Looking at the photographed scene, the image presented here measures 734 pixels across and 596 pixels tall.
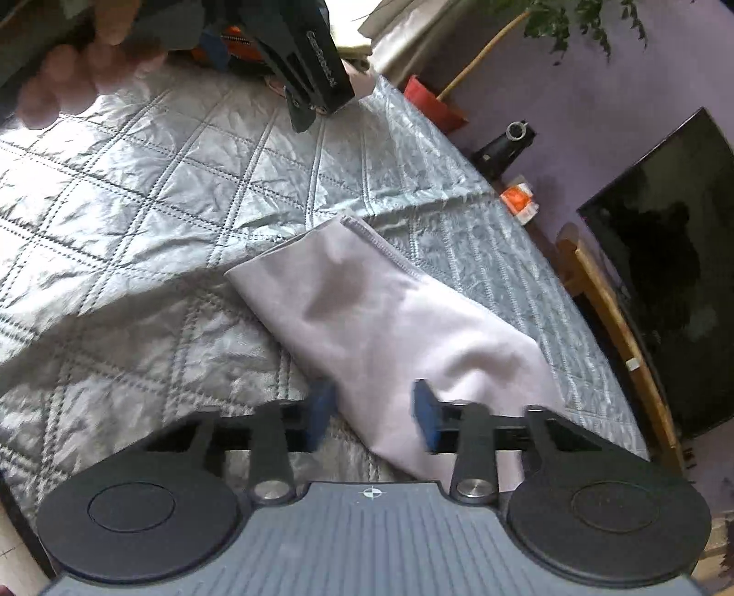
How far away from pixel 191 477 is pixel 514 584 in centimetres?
6.0

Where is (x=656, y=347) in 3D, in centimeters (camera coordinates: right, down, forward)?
(98.8, 12.4, 89.3)

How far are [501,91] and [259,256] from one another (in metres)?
1.398

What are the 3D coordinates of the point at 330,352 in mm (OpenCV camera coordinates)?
(-20, 19, 158)

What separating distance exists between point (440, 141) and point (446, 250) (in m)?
0.302

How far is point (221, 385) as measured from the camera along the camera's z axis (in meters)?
0.134

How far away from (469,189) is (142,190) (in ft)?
1.363

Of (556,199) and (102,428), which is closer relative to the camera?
(102,428)

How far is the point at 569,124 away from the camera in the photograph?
1022 millimetres

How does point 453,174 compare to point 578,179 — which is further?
point 578,179

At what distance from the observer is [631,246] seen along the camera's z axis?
858 millimetres

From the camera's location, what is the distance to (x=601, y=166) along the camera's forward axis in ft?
3.338

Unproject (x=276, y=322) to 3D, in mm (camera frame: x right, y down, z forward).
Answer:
(-46, 5, 159)

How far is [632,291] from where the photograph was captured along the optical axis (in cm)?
90.4

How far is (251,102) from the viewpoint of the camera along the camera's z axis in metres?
0.256

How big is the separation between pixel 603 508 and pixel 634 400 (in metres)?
1.224

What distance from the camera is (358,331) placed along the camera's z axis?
0.554 feet

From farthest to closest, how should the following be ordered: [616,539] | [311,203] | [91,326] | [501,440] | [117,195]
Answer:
[311,203] > [117,195] > [91,326] > [501,440] > [616,539]

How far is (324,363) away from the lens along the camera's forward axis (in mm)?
157

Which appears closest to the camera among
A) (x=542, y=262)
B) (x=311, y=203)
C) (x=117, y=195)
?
(x=117, y=195)

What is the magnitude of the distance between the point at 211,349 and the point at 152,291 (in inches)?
1.54

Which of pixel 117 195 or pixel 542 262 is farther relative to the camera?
pixel 542 262

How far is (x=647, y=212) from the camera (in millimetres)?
781
